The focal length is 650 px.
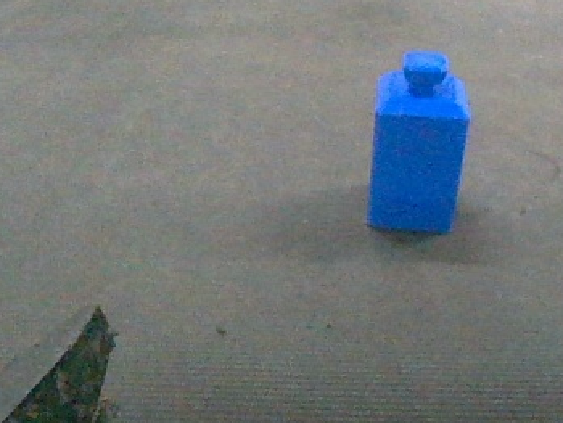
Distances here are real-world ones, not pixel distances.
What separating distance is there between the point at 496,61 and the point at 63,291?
1.388 feet

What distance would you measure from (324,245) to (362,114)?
16.2cm

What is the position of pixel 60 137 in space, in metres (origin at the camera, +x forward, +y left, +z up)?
(0.441, 0.145, 0.049)

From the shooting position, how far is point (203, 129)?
449 millimetres

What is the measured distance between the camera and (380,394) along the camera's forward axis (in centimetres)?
26.4

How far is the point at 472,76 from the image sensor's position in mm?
533

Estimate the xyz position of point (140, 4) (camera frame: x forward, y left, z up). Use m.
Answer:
(0.714, 0.152, 0.225)

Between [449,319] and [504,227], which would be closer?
[449,319]

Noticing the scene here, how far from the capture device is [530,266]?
1.048 feet

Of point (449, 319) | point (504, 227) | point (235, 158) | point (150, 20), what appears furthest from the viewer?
point (150, 20)

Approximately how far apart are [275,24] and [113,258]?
15.28 inches

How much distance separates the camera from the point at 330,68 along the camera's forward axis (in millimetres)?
546

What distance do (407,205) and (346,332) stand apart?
0.277 ft

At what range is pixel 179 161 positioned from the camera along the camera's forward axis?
0.412 m

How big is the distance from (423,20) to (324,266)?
17.21 inches

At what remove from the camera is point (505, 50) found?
59.2 centimetres

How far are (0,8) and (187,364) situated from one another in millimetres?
558

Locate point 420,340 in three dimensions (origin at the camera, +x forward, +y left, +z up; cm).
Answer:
(28.1, -6.1, -5.6)

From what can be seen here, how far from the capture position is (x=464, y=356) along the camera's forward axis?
275 mm

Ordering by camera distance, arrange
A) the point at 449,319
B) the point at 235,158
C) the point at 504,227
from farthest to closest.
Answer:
the point at 235,158 > the point at 504,227 > the point at 449,319

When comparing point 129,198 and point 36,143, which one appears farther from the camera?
point 36,143

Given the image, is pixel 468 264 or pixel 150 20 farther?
pixel 150 20

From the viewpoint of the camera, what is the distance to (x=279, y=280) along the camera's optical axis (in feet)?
1.035
